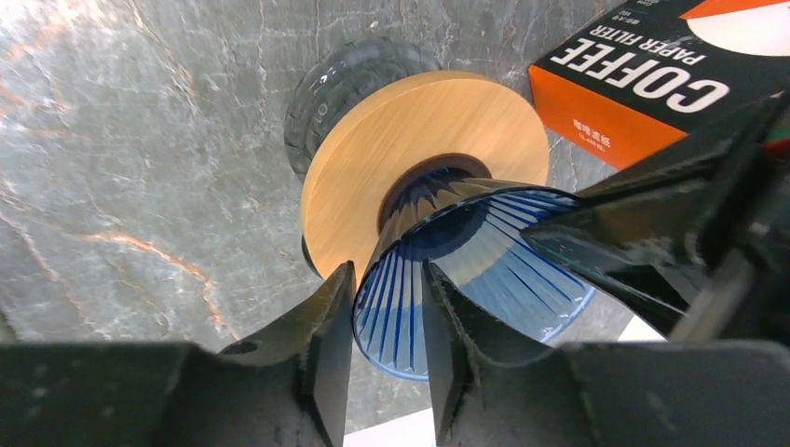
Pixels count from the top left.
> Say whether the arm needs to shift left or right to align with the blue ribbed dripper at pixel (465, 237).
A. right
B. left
A
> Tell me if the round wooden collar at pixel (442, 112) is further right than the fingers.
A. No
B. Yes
B
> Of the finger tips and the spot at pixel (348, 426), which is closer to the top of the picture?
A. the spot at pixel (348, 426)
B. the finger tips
B
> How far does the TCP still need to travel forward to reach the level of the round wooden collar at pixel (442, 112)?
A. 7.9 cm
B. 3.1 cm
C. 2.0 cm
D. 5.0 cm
D
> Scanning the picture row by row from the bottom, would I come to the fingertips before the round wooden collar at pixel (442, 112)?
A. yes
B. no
A
